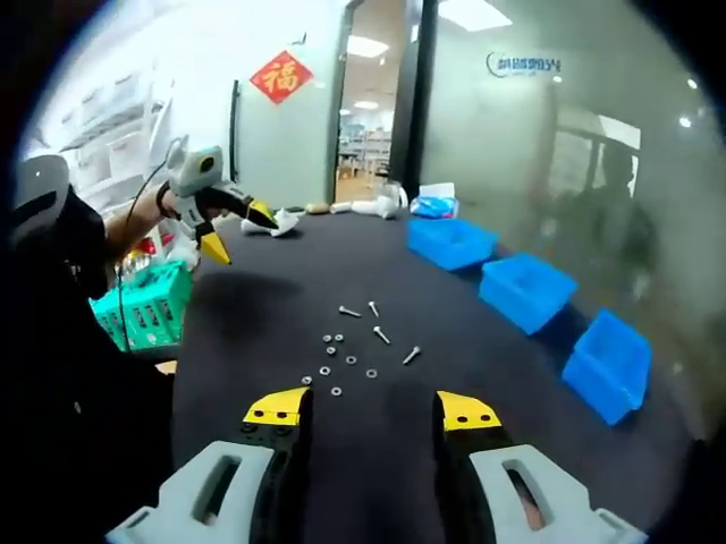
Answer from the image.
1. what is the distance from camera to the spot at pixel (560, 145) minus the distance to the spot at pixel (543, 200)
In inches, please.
-3.6
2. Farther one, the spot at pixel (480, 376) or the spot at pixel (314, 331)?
spot at pixel (314, 331)
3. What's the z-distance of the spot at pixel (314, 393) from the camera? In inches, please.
7.5
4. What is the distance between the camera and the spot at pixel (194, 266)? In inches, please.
51.9
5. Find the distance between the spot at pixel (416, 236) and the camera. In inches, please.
17.5
